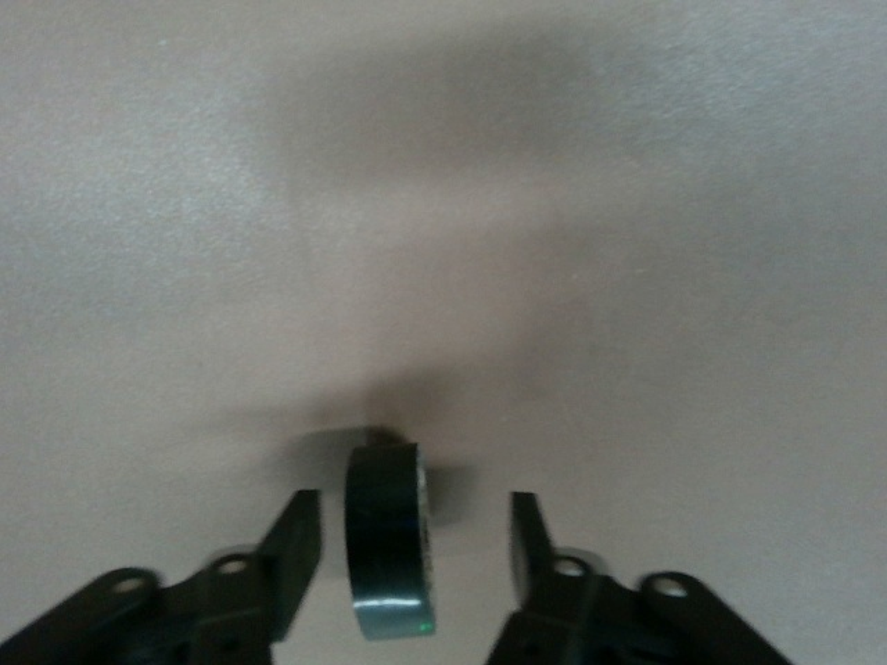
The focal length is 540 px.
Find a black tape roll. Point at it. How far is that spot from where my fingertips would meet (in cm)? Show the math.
Where the fingertips would meet: at (414, 541), depth ~ 16.4 cm
Black tape roll: at (385, 504), depth ~ 13.0 cm
Forward = object depth - fingertip depth = 13.0 - 16.4 = -3.4 cm
Right of the fingertips ~ -0.5 cm
Down from the fingertips ~ -2.2 cm
Distance = sqrt(forward**2 + right**2 + down**2) = sqrt((-3.4)**2 + (-0.5)**2 + (-2.2)**2) = 4.1 cm
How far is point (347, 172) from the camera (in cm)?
13.8
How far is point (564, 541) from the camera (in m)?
0.182
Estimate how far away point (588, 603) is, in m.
0.103
